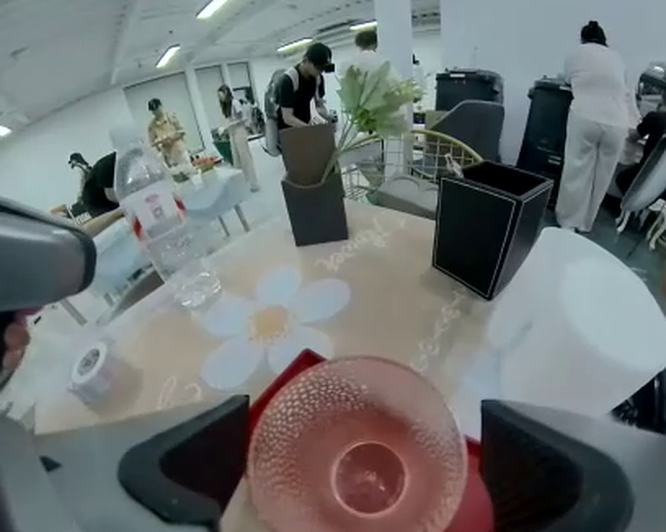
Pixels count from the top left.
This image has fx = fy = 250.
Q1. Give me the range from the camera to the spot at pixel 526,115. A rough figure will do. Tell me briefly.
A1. Estimated at 172 centimeters.

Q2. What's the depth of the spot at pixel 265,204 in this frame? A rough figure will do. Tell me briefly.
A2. Around 267 centimeters.

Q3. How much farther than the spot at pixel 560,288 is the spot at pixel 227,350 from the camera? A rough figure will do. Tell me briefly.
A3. 13 centimeters behind.

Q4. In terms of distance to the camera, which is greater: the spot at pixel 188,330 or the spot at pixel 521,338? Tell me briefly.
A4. The spot at pixel 188,330, by depth.

